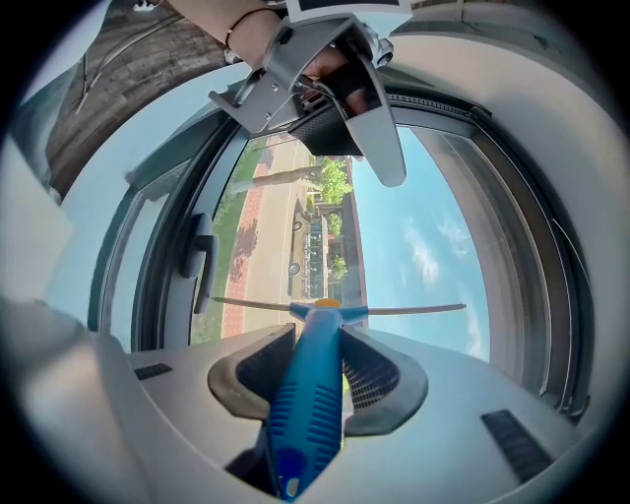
(1) Work out how far the spot at (x=252, y=122) is from the camera's viewpoint. [cm] Answer in JSON.
Solution: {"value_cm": 9.4}
(2) How far is the spot at (x=381, y=350) from me, looking through this camera? [cm] Answer in JSON.
Solution: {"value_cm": 6.1}
(3) What is the depth value of the spot at (x=345, y=127)? [cm] Answer in JSON.
Solution: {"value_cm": 11.6}
(4) Tell me the distance between the spot at (x=215, y=171) and the spot at (x=381, y=350). [cm] Answer in JSON.
Solution: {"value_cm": 39.8}
(5) How far is the spot at (x=345, y=127) from the spot at (x=263, y=350)? [cm] Answer in JSON.
Solution: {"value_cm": 18.5}
(6) In three-dimensional space, how far apart are the spot at (x=252, y=122) and the spot at (x=281, y=132)? [cm] Answer in JSON.
Solution: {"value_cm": 38.8}
(7) Which is closer to where the photo was taken from, the spot at (x=263, y=350) or the spot at (x=335, y=345)? Answer in JSON.
Solution: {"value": "spot at (x=263, y=350)"}
(8) What distance is the spot at (x=281, y=132) from the camera at? [cm] Answer in JSON.
Solution: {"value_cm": 37.5}
